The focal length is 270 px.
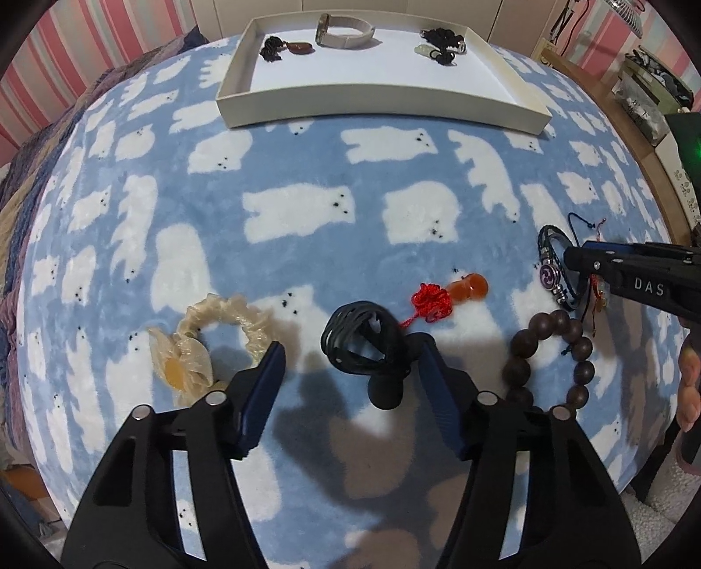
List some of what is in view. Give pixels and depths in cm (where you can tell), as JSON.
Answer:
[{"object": "red-knot gourd charm", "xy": [451, 293], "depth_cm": 15.6}, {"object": "black coiled bracelet", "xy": [359, 342]}, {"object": "polar-bear blanket", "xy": [307, 206], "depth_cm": 17.2}, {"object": "wooden bead bracelet", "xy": [548, 355]}, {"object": "white tray", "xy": [381, 101], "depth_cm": 18.7}]

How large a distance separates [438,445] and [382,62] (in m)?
0.360

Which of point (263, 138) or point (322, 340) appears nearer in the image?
point (322, 340)

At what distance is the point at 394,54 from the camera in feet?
0.794

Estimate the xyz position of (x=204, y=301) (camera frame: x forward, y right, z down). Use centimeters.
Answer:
(14.2, -8.5, 1.3)

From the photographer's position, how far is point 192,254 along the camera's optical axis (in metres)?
0.158

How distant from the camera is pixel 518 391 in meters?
0.134

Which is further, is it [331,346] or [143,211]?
[143,211]

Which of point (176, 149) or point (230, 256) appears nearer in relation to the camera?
point (230, 256)

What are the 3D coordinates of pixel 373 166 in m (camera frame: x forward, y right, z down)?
(0.185, 0.017, -0.082)

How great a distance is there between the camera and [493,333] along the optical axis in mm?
155

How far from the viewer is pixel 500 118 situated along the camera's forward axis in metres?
0.201

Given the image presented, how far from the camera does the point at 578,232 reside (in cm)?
18.6

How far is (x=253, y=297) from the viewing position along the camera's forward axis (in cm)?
15.3

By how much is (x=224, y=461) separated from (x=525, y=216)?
0.789ft

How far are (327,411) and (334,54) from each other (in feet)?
1.147

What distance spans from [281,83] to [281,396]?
0.273 meters

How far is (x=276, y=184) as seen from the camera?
17.7 cm
